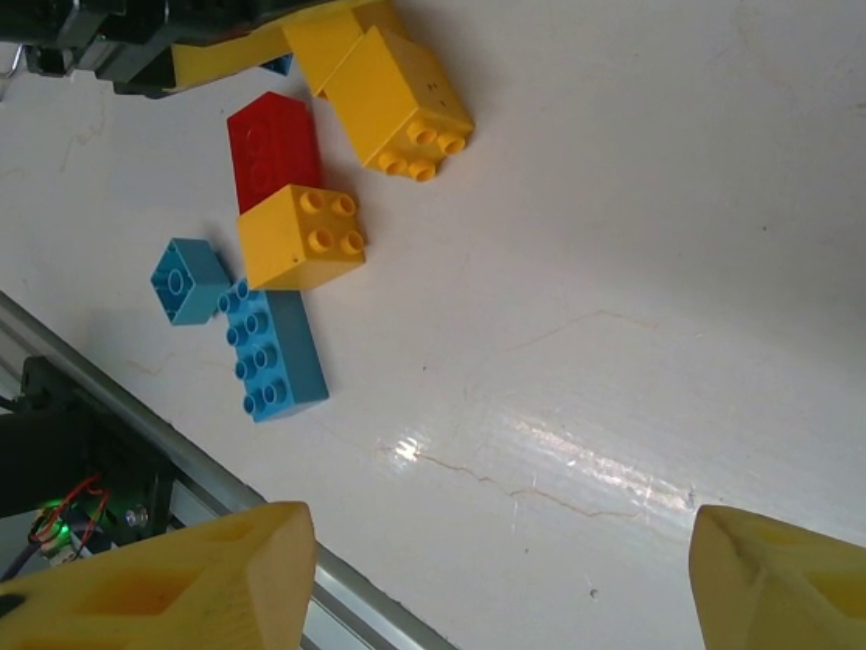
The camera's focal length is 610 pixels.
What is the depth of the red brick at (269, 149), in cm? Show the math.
Physical size: about 3.8 cm
Edge pixels: (232, 155), (318, 143)
Size in pixels = sqrt((318 - 232)^2 + (155 - 143)^2) = 87 px
Distance from the camera = focal length * physical size / size in pixels = 610 * 3.8 / 87 = 26.6 cm
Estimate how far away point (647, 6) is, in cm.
18.6
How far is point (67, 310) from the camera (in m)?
0.43
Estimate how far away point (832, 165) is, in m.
0.16
